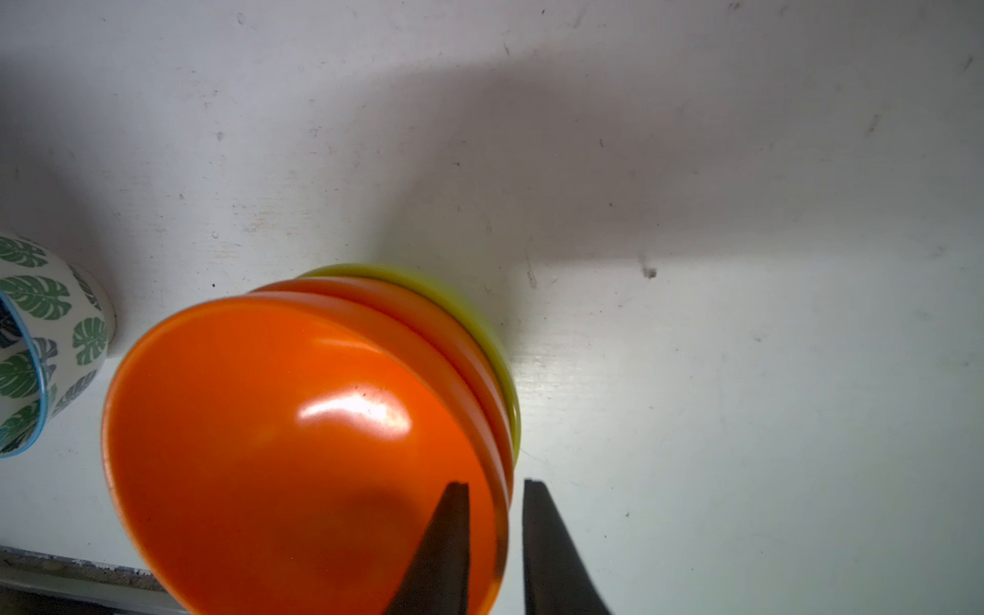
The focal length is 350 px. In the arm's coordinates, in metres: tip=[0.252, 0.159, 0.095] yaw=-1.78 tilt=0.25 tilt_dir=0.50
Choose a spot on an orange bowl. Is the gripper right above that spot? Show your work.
Orange bowl: at (298, 442)
Where the gripper would land: (498, 479)
Gap right in the picture: about -0.081 m
Gap up in the picture: about -0.009 m, ignoring height (the point only appears above the landing spot because of the viewpoint)
Picture right, in the arm's axes = (cos(yaw), sin(yaw)) = (cos(-1.78), sin(-1.78)) = (-0.208, -0.978)
Picture up, in the arm's axes = (-sin(yaw), cos(yaw)) = (0.978, -0.208)
Move = gap right * picture right + gap up * picture up = -0.081 * (-0.208, -0.978) + (-0.009) * (0.978, -0.208) = (0.008, 0.081) m
Goal = tip + move = (0.252, 0.159) + (0.008, 0.081) = (0.260, 0.240) m
Distance to move = sqrt(0.008^2 + 0.081^2) = 0.081 m
Lined up (within 0.02 m)? 0.081 >= 0.02, so no
